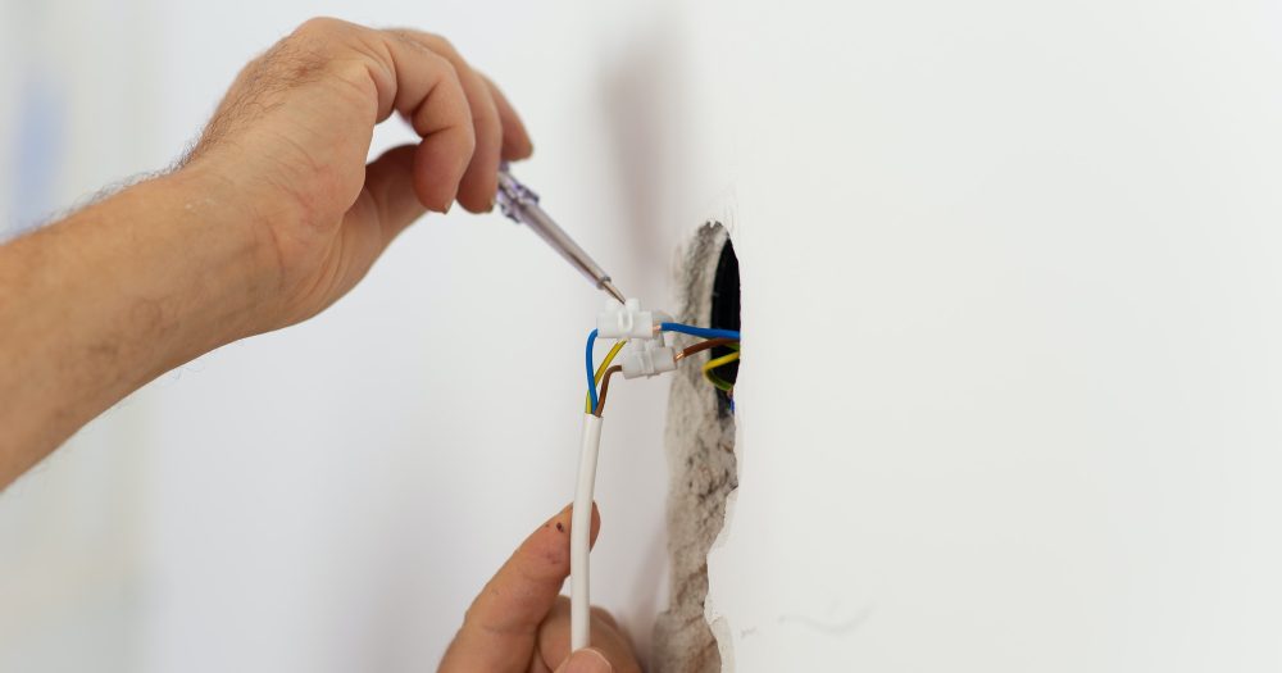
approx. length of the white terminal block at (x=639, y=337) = 3.2 cm
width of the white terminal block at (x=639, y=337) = 2.2 cm
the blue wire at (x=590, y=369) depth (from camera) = 47.3 cm
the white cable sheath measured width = 0.7 cm
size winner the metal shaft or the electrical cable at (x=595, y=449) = The electrical cable
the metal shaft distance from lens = 55.5 cm
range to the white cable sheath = 48.3 cm
